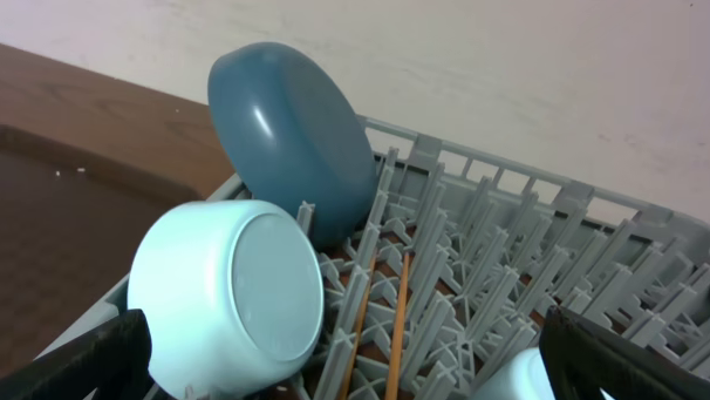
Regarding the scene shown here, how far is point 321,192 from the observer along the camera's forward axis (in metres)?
0.299

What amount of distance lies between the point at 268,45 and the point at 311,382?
0.901 ft

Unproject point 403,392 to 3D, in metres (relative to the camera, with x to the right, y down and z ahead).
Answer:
(0.034, 0.136, 0.268)

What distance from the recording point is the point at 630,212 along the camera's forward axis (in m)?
0.541

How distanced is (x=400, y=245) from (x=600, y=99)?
378 millimetres

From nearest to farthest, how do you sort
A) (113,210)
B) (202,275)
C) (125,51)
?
(202,275), (113,210), (125,51)

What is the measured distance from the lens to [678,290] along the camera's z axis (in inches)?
15.16

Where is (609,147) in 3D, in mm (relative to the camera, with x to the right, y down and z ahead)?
(373, -77, 560)

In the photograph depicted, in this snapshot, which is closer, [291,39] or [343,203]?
[343,203]

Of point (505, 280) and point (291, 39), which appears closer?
point (505, 280)

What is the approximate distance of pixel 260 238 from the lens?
202 millimetres

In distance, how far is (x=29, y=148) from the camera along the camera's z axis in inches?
15.85

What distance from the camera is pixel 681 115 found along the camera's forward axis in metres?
0.527

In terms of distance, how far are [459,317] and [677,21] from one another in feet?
1.557

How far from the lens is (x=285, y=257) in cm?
21.8

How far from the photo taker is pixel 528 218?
467 millimetres

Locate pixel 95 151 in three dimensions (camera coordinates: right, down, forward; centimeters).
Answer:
(-30.4, -5.6, 43.6)

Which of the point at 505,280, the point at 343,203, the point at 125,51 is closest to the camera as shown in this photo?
the point at 505,280

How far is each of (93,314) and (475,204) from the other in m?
0.391

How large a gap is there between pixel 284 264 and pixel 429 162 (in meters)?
0.298

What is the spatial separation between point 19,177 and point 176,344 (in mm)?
326

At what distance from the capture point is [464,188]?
0.470 meters
